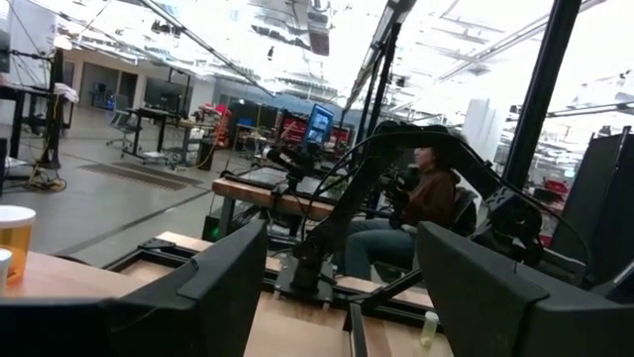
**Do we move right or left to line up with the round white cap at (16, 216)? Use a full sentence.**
Relative to the end effector, the round white cap at (16, 216) falls on the left.

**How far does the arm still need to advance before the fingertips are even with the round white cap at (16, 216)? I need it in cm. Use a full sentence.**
The approach depth from the fingertips to the round white cap at (16, 216) is about 16.1 cm.

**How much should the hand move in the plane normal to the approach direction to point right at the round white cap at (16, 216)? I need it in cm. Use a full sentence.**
To center the round white cap at (16, 216) on the tool axis, the gripper moves 28.4 cm to the left and 7.3 cm down.

